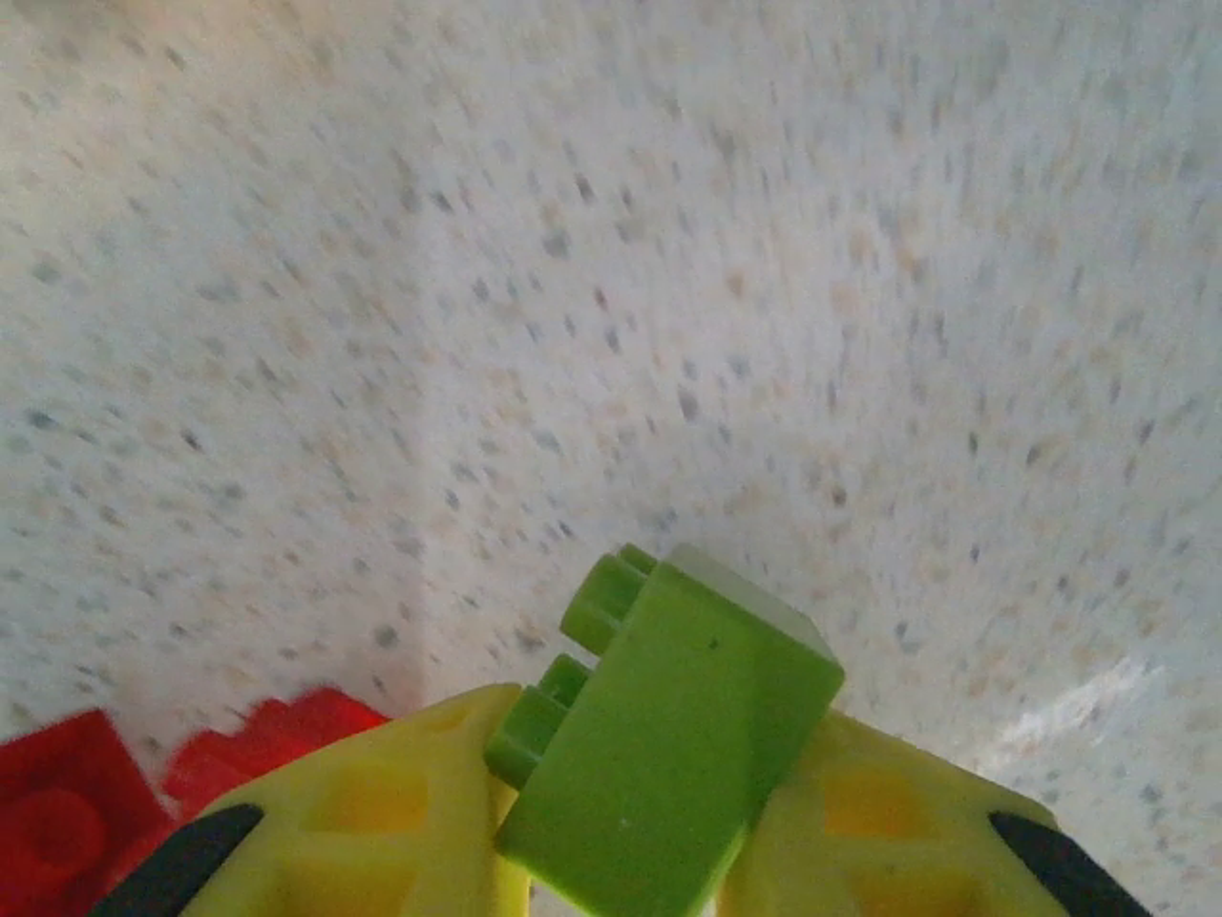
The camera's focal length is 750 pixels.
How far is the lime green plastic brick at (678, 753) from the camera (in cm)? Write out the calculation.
Physical size ~ 2.4 cm
Edges: (546, 671), (763, 806)
Size in pixels = sqrt((763 - 546)**2 + (806 - 671)**2) = 256 px
Distance = focal length * physical size / size in pixels = 750 * 2.4 / 256 = 7.0 cm
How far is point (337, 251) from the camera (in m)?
0.127
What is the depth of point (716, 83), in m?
0.121
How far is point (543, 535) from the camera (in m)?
0.121
